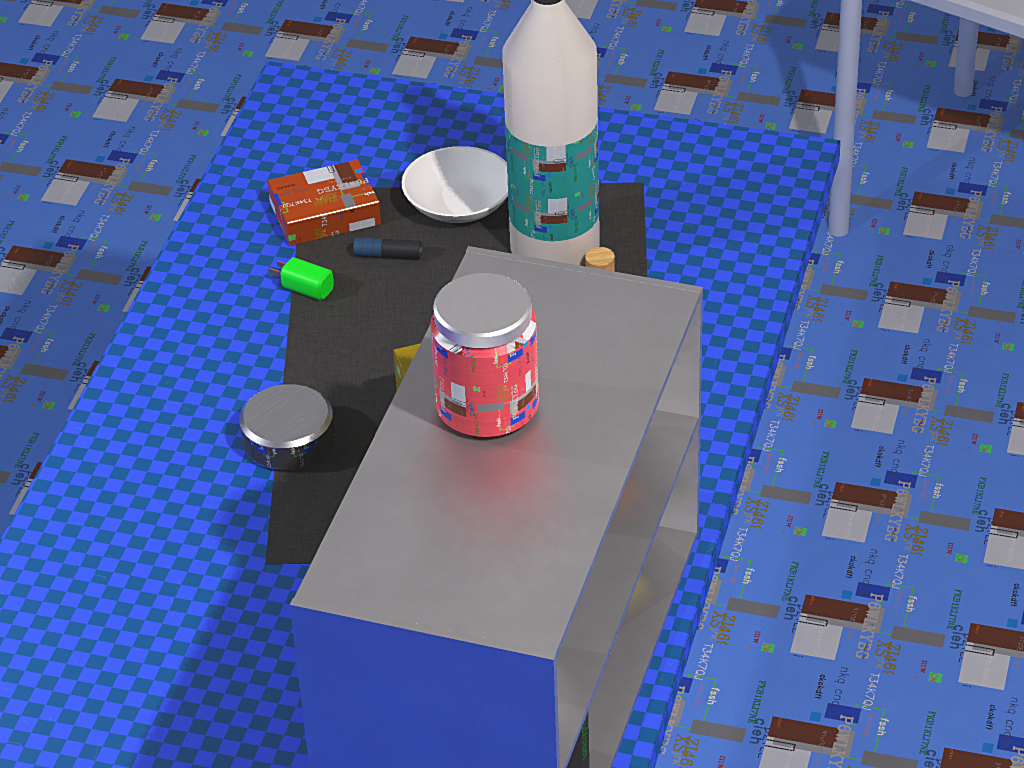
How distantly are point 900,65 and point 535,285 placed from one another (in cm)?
210.4

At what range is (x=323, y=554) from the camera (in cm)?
216.1

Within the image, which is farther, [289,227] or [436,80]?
[436,80]

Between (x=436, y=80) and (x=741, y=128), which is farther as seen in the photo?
(x=436, y=80)

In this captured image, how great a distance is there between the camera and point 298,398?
265.8 centimetres

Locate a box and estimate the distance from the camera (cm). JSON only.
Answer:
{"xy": [324, 202], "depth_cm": 287.7}

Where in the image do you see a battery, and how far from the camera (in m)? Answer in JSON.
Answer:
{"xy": [387, 248], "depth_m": 2.844}

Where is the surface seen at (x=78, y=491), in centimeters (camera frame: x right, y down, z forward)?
(-39.1, 9.7, 262.8)

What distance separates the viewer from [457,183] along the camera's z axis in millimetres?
2934

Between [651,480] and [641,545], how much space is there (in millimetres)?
76

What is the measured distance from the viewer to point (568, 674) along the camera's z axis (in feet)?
7.386

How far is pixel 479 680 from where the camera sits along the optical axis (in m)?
2.116

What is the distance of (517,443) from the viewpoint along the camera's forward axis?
2243 millimetres

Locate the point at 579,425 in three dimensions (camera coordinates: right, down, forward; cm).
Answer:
(5.2, 3.2, 225.6)

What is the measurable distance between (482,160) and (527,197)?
16.6 cm

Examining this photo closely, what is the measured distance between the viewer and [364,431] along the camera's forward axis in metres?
2.674

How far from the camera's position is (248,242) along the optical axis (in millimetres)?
2882

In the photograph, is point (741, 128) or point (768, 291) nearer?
point (768, 291)

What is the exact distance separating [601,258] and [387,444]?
61.9 cm
